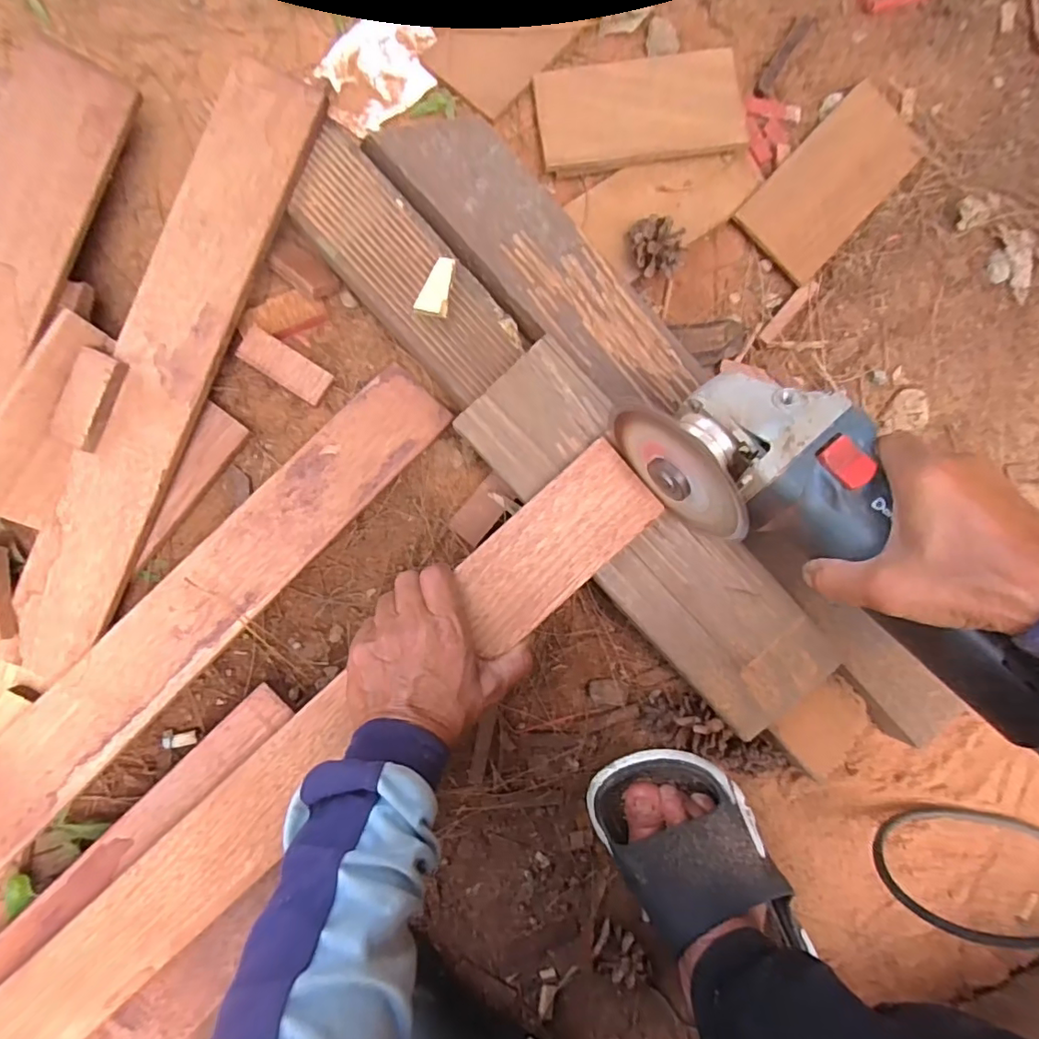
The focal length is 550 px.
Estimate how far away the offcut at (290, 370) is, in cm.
41.5
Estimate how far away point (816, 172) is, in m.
0.435
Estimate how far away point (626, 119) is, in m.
0.420
